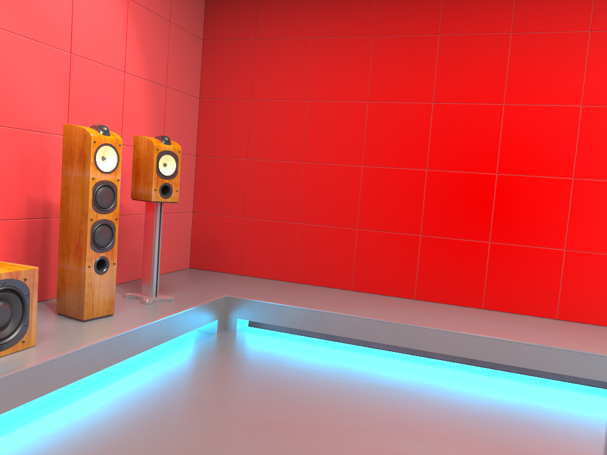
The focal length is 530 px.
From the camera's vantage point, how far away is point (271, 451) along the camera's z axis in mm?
2088

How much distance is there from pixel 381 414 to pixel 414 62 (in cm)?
263

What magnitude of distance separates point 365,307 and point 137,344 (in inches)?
62.3

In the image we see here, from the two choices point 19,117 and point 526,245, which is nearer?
point 19,117

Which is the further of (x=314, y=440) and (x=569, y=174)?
(x=569, y=174)

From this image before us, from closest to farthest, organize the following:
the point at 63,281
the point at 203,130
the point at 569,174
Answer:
the point at 63,281 < the point at 569,174 < the point at 203,130

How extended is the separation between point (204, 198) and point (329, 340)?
177 cm

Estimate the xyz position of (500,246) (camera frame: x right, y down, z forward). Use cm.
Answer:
(143, 14, 383)

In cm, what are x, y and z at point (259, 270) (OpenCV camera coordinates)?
(-37, 37, 448)

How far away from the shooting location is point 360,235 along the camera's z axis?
4.17m

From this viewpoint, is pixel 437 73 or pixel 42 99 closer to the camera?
pixel 42 99

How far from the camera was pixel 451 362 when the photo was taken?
3374 millimetres

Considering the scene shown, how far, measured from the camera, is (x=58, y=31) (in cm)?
308

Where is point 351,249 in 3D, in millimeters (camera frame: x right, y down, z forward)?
(381, 178, 4202)

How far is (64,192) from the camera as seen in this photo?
9.28 feet

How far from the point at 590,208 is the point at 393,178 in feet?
4.51

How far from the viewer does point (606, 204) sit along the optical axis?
358 cm

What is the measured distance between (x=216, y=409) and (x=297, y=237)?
6.88 ft

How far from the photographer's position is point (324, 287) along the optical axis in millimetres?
4297

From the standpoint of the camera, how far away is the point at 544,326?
3502 mm

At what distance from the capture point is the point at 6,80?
2.79 metres

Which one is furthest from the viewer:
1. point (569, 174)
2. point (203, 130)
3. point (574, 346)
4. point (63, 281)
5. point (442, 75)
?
point (203, 130)

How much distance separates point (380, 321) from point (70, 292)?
1828 mm
